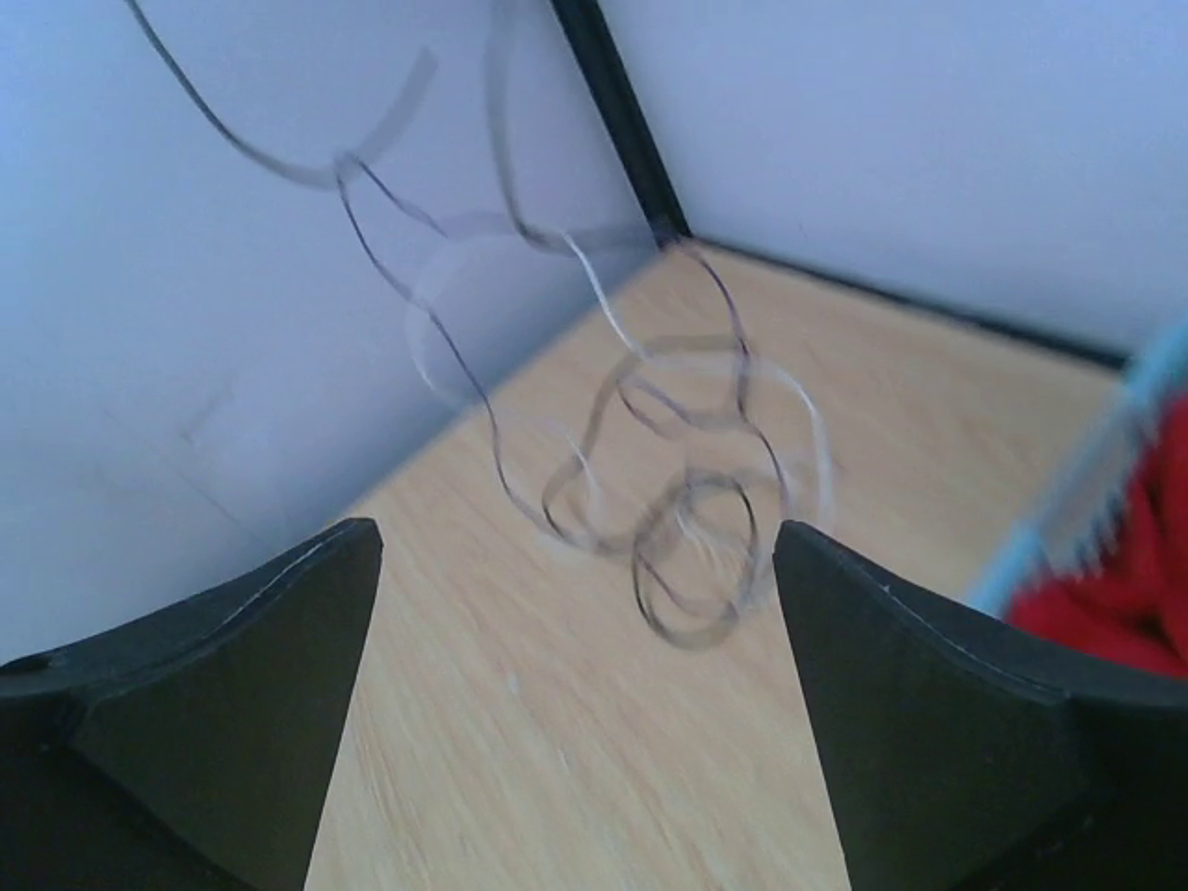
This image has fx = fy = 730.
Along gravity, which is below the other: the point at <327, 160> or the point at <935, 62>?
The point at <935, 62>.
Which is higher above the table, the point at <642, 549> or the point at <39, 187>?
The point at <39, 187>.
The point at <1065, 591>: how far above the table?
6.0 centimeters.
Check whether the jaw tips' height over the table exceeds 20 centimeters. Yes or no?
Yes.
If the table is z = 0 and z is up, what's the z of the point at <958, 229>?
4.9 centimeters.
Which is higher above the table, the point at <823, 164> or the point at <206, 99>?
The point at <206, 99>.
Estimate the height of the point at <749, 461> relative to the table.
0.0 centimeters.
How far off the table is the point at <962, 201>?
7.3 centimeters.
